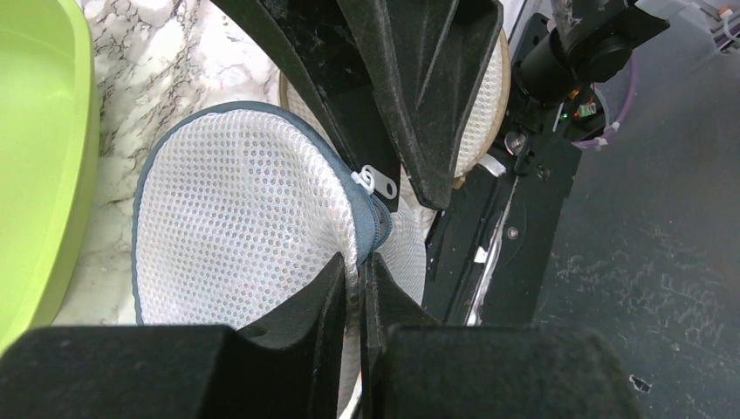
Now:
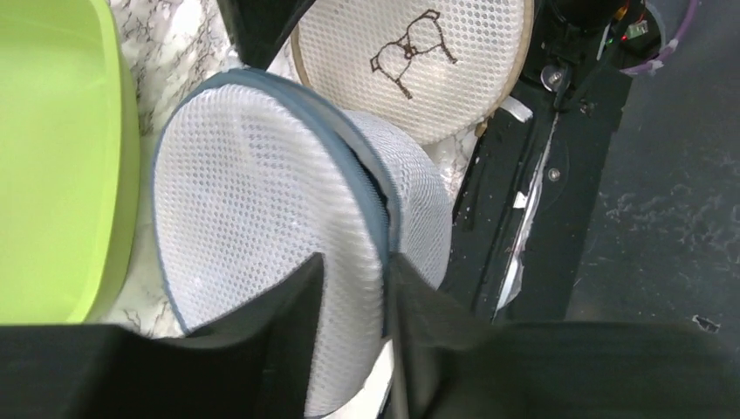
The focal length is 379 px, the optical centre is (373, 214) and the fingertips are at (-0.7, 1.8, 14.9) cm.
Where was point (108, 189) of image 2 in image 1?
[62, 203]
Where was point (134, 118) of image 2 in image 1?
[96, 136]
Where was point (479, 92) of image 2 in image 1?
[460, 150]
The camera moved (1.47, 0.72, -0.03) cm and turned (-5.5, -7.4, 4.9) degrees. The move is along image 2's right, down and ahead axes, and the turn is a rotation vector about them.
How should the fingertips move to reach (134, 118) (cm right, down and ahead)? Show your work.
Same point in image 1: (96, 136)
Lens distortion: small
With the camera's turn undone = (96, 136) rotated by (5.5, 7.4, -4.9) degrees = (154, 126)
Shift in x = 154 - 134 = 20 px
Pixels from centre = 154 - 373 = -219 px
Depth = (focal length * move right - pixels from centre * move ahead) / shift = (379 * 1.47 - (-219) * (-0.03)) / 20 = (557.13 - 6.57) / 20 = 550.56 / 20 = 27.5 cm
Right of the camera: about -17.6 cm
Down from the camera: about -7.1 cm
Offset = (right, down, depth) - fingertips = (-17.6, -7.1, 27.5) - (-0.7, 1.8, 14.9) = (-16.9, -8.9, 12.6) cm
Is that point where the fingertips would close? no
